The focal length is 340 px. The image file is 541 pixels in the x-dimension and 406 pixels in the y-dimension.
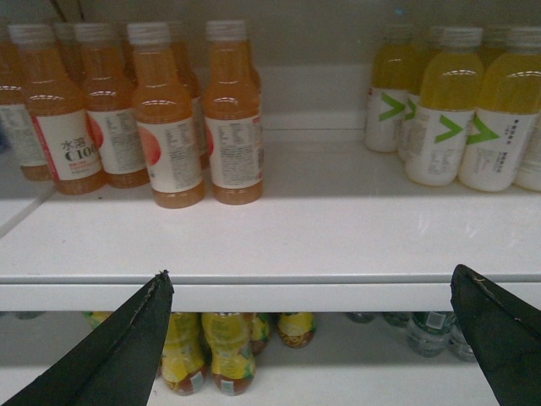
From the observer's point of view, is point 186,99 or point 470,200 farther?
point 470,200

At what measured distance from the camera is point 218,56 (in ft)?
1.119

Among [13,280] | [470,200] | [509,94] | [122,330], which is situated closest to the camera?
[122,330]

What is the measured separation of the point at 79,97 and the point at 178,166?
0.150 meters

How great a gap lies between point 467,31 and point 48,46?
1.488 feet

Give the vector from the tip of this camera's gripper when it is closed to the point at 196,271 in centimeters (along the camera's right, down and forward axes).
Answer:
(-8.5, 3.2, 21.7)

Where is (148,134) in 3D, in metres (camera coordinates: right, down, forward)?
(-0.138, -0.083, 0.359)

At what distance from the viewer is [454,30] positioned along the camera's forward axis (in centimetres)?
36.6

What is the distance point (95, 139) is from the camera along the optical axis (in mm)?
422

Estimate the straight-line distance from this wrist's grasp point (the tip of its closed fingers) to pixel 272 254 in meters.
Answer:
0.237

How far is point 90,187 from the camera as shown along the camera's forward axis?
17.34 inches

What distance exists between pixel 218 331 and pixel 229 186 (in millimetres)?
183

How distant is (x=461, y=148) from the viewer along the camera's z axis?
41.4 cm

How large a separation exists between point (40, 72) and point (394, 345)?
2.083ft

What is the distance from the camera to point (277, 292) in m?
0.310

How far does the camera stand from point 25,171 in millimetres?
458

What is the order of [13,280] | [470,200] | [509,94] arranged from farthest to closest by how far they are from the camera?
[470,200]
[509,94]
[13,280]

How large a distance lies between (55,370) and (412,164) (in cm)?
44.7

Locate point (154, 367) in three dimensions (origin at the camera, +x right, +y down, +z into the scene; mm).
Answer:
(-33, 41, 89)

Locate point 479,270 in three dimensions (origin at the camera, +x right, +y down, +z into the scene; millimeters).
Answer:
(186, 53, 313)

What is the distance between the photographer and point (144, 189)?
0.449 metres

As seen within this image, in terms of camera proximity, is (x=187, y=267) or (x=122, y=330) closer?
(x=122, y=330)

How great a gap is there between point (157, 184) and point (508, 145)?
407 mm

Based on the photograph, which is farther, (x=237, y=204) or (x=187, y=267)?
(x=237, y=204)

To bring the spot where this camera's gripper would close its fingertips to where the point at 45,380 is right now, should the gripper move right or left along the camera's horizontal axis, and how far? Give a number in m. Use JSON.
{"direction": "left", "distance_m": 0.052}

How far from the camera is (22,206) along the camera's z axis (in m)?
0.403

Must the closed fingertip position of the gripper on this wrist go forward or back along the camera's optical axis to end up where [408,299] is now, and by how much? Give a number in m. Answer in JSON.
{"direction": "forward", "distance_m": 0.212}
